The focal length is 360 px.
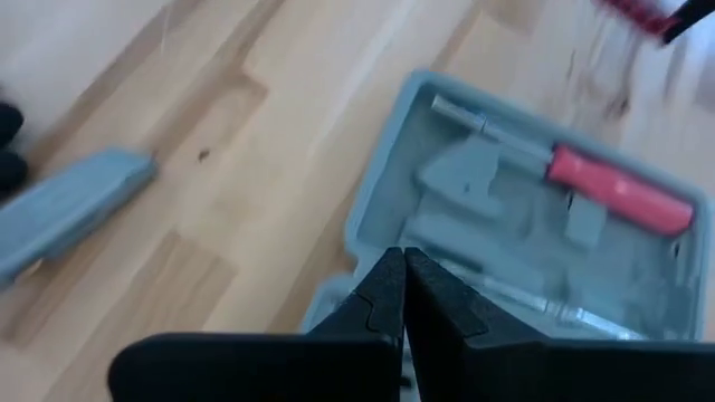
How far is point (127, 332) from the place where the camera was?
7.05 inches

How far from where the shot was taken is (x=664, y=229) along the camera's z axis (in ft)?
0.728

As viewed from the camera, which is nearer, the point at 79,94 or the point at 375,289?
the point at 375,289

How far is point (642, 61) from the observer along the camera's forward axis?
0.897 feet

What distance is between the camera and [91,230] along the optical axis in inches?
7.42

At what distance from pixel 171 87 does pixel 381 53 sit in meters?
0.134

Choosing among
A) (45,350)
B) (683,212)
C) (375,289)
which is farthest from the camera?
(683,212)

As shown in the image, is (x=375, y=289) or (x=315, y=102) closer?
(x=375, y=289)

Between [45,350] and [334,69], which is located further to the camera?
[334,69]

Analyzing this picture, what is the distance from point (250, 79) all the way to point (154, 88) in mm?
56

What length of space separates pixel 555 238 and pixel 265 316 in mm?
172

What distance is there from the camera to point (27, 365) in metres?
0.170

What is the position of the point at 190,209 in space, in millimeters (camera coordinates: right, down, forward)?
(-94, 3, 199)

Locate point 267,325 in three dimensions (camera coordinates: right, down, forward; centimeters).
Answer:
(-4.9, 6.4, 18.9)

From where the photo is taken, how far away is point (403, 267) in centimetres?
9.0

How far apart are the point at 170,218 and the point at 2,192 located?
8.0 centimetres

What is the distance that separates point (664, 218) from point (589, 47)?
0.451 ft

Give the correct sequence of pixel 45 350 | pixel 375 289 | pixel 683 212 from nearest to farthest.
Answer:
pixel 375 289 → pixel 45 350 → pixel 683 212

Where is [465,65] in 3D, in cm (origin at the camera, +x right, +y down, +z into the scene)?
(7.2, -9.6, 24.9)

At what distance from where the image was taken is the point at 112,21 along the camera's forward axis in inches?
8.65

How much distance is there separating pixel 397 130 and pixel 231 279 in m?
0.122

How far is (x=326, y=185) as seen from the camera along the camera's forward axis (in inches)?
8.39

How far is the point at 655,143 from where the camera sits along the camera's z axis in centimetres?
25.5
